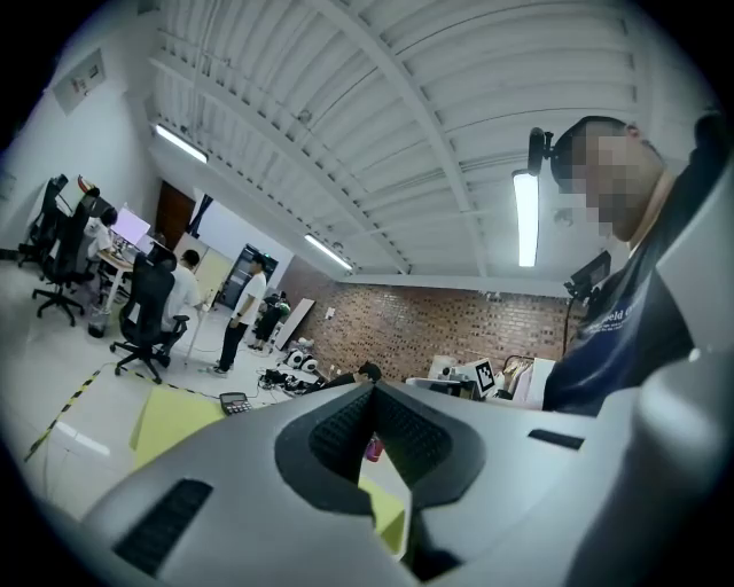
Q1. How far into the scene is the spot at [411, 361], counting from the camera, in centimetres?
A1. 262.9

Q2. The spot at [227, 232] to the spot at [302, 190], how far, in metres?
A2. 5.761

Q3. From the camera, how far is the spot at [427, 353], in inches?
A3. 99.3

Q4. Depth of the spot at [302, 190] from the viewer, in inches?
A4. 97.1

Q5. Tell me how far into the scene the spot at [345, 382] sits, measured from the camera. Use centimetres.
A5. 167.0

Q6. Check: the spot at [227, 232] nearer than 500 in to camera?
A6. Yep

